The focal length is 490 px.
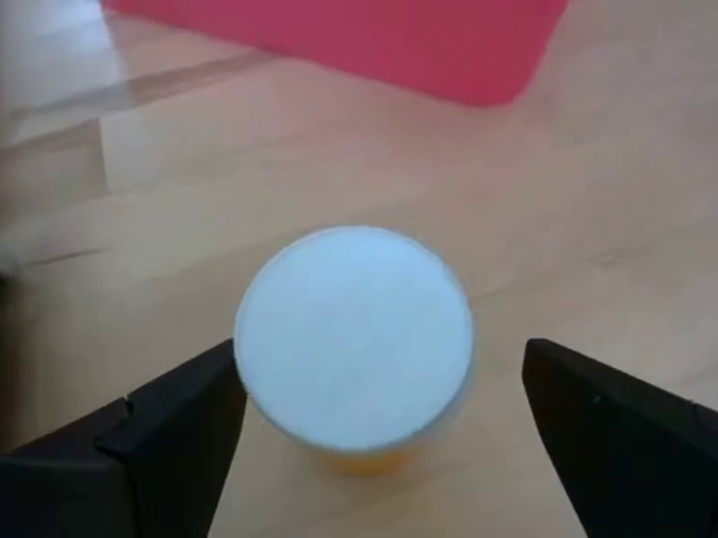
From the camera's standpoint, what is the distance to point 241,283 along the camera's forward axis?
166mm

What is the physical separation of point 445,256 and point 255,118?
0.333 ft

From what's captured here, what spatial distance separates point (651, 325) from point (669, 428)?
103 mm

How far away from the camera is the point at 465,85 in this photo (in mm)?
205

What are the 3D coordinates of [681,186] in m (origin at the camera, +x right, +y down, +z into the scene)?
(0.116, -0.030, 0.182)

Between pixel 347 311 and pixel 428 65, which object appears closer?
pixel 347 311

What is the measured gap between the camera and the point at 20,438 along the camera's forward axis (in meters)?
0.142

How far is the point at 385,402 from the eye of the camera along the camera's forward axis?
0.082 metres

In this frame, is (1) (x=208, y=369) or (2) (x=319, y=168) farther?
(2) (x=319, y=168)

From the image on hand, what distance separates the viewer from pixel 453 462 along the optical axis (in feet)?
0.451

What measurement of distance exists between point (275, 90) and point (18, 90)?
0.415 feet

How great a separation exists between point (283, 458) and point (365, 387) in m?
0.070

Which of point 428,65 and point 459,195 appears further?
point 428,65

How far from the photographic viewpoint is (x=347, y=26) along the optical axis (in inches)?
8.47

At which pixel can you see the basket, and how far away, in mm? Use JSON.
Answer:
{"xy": [352, 42], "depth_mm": 214}

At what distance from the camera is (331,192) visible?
0.606 ft

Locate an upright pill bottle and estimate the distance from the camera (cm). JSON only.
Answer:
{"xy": [353, 336], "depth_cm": 8.6}

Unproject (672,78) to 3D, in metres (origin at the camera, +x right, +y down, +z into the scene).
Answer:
(0.130, -0.079, 0.209)

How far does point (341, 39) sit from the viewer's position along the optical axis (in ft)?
0.706
